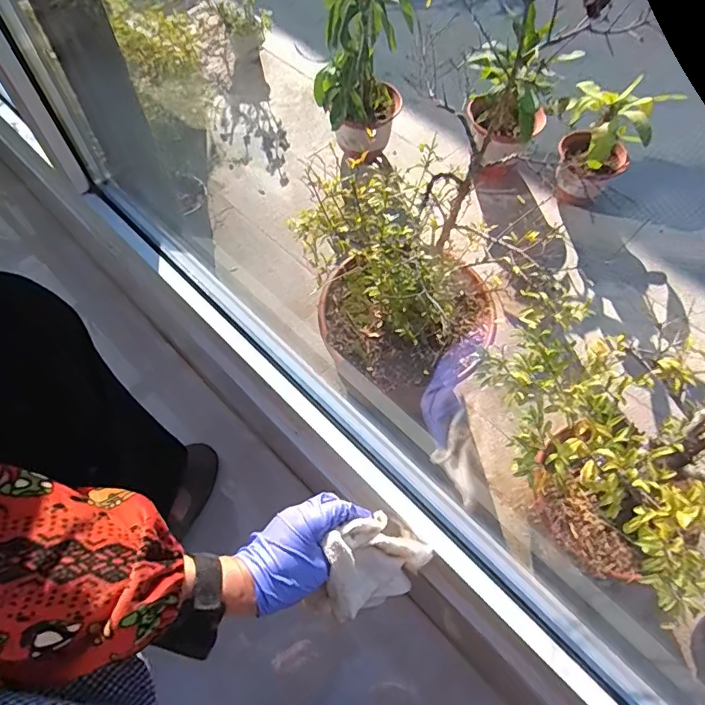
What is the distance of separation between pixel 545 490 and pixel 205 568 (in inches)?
25.98

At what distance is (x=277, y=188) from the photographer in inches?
57.48

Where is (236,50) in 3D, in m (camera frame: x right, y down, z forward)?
(-0.429, -1.116, 1.818)

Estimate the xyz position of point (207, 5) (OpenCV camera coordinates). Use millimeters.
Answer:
(-522, -1247, 1771)

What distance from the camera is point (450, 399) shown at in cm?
52.6

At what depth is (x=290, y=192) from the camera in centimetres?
146.0

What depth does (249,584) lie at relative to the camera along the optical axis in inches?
15.89

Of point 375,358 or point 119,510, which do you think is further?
point 375,358

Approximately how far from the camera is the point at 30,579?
31.4 centimetres

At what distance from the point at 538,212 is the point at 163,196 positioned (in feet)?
3.50

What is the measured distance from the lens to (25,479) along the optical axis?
1.106 ft

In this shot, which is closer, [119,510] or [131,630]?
[131,630]

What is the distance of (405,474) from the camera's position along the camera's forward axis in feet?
1.85

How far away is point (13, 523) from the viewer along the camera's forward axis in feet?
1.06

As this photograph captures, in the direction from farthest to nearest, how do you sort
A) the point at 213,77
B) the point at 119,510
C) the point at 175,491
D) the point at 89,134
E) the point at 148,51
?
the point at 213,77 > the point at 89,134 > the point at 148,51 > the point at 175,491 > the point at 119,510

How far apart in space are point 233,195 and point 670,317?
4.173 feet

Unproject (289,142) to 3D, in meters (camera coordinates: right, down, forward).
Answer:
(-0.207, -0.689, 1.609)

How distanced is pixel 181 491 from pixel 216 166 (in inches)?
41.88

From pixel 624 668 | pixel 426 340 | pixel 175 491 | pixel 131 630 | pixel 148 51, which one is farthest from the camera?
pixel 148 51

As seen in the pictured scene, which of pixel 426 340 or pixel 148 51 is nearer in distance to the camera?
pixel 426 340

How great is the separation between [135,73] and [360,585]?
109.7 cm

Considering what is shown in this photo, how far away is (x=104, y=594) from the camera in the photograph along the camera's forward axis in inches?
13.34

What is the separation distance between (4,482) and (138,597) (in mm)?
120
